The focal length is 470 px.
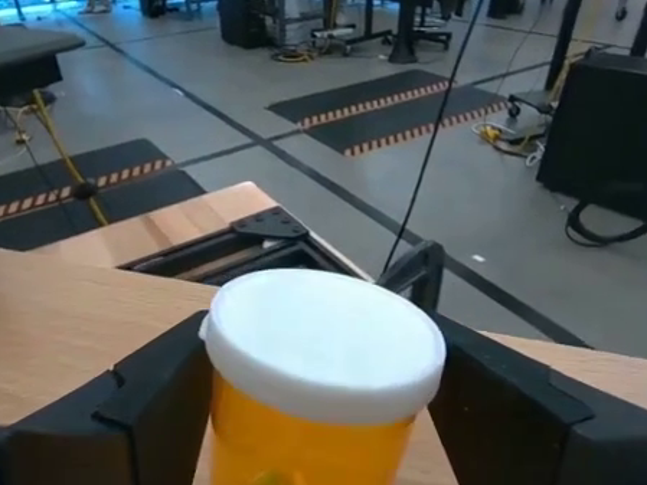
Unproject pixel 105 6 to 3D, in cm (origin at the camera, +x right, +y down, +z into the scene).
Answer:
(-261.7, -284.6, 534.7)

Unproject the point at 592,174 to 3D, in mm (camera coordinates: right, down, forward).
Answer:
(1080, -274, 1996)

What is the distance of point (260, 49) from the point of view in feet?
14.456

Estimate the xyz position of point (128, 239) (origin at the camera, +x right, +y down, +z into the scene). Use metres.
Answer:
(-0.212, -0.003, 0.488)

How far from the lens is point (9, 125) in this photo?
9.223ft

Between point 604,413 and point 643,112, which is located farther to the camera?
point 643,112

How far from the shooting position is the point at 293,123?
2950 millimetres

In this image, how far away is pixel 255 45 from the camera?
4.513 m

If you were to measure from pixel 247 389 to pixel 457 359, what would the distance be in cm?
3.9

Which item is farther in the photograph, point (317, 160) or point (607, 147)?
point (317, 160)

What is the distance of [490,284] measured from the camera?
1666 mm

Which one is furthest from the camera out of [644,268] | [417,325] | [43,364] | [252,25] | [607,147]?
[252,25]

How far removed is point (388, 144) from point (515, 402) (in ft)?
8.768

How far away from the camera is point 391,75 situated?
145.27 inches

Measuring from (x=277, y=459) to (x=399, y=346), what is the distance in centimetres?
2.9

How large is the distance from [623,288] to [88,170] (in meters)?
2.470

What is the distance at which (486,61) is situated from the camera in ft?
12.641

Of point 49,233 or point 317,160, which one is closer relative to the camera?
point 49,233

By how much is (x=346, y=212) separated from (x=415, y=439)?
1939mm

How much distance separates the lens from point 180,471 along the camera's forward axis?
0.076m

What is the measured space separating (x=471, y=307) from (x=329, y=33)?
3369 millimetres

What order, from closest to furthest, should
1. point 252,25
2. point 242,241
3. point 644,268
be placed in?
point 242,241, point 644,268, point 252,25

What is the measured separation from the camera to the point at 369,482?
8.3cm
